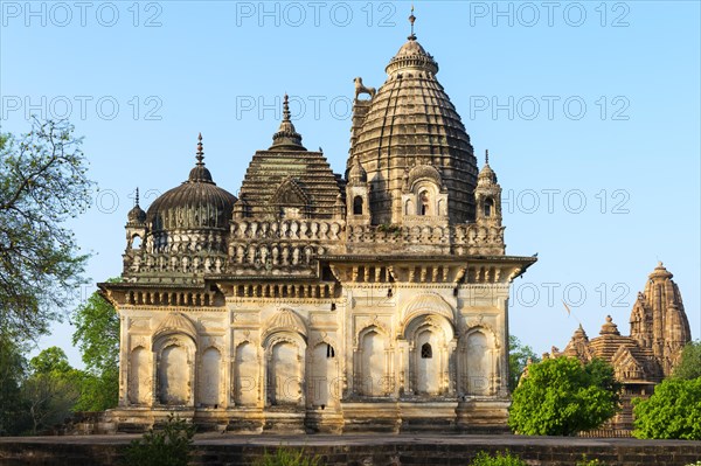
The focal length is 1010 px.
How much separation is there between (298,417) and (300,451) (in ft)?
35.1

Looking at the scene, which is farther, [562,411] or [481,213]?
[562,411]

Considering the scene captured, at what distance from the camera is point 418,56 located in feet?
125

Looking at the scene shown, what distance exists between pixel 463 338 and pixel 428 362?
1.41 metres

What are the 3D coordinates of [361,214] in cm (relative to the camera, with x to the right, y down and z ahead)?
(37, -63, 3400)

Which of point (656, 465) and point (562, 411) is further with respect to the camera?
point (562, 411)

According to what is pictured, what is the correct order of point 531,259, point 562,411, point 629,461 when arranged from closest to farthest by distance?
point 629,461
point 531,259
point 562,411

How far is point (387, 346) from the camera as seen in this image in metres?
33.3

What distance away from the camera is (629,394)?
2694 inches

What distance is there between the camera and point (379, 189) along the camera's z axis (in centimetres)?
3572

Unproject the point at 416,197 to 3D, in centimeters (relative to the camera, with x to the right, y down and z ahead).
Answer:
(222, -118, 3391)

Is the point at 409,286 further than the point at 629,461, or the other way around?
the point at 409,286

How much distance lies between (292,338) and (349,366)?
2396 millimetres

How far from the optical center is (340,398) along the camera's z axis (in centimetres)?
3328

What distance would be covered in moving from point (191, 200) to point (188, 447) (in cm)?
1805

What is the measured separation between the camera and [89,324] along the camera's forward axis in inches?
2133

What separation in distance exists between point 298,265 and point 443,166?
6264mm

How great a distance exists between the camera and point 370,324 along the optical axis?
3331 centimetres

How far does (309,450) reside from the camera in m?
24.5

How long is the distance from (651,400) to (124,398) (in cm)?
2409

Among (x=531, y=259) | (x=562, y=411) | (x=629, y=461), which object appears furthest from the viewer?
(x=562, y=411)

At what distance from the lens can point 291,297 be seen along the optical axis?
34.5 metres

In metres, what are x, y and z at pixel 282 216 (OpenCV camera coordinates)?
(-2.42, -0.58, 35.78)
